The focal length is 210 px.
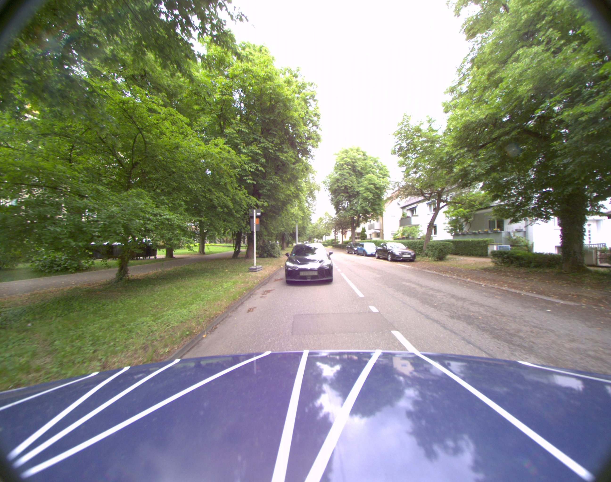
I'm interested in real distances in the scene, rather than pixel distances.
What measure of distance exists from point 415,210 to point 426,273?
901 inches

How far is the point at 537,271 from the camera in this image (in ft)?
28.9

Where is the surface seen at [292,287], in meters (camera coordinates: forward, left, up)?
(8.14, 0.52, -1.66)

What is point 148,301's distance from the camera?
217 inches

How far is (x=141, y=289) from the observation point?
22.9 ft

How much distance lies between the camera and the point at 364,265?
1425 centimetres

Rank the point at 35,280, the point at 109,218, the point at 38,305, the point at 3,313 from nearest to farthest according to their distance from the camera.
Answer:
the point at 109,218
the point at 3,313
the point at 38,305
the point at 35,280

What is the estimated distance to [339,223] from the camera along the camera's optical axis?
42637 millimetres

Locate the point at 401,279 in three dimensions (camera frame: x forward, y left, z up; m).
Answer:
(9.10, -4.02, -1.53)

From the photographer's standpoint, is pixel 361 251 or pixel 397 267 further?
pixel 361 251

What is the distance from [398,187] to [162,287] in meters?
16.4

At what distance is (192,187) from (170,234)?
2.29 m

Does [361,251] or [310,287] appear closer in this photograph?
[310,287]

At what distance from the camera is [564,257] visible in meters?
7.76

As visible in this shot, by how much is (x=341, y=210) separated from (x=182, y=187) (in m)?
36.5

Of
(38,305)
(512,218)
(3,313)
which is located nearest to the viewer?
(3,313)

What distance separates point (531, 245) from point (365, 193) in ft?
58.9

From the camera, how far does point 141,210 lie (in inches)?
171

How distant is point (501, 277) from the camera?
919cm

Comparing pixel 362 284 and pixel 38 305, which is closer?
pixel 38 305

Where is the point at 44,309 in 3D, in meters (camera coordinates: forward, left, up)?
(4.80, 5.86, -1.48)

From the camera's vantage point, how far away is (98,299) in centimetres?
573

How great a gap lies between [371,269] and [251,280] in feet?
23.8
